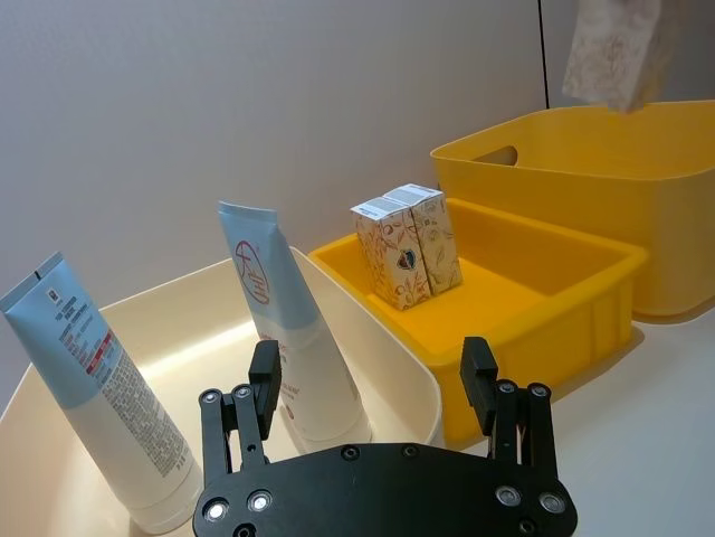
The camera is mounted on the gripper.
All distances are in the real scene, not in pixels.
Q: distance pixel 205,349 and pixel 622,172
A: 51.3 centimetres
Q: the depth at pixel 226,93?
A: 42.4 centimetres
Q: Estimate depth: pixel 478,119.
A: 54.2 centimetres
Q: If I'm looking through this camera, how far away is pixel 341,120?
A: 47.6 centimetres
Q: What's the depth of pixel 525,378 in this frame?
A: 27.8 centimetres
